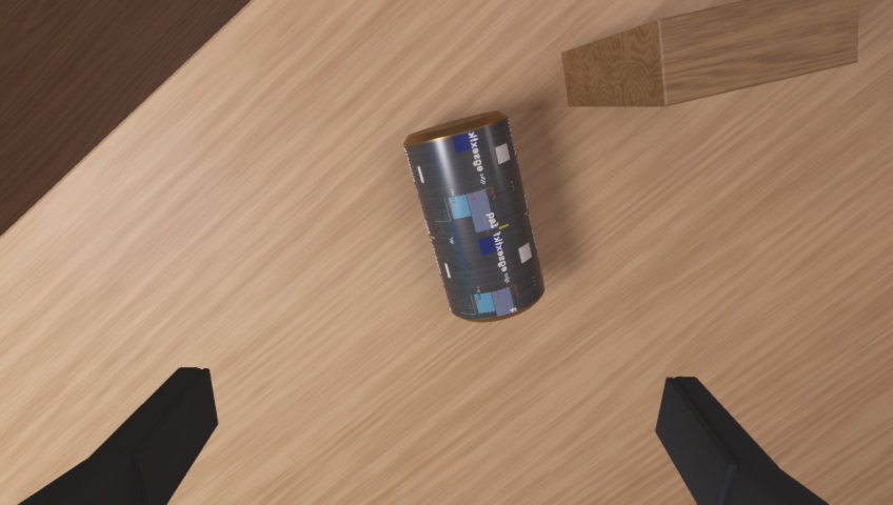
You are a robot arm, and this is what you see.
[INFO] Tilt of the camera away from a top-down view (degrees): 17 degrees
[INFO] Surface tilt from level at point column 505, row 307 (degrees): 2 degrees
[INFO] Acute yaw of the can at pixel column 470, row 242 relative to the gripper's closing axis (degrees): 74 degrees
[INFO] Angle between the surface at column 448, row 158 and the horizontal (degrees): 18 degrees
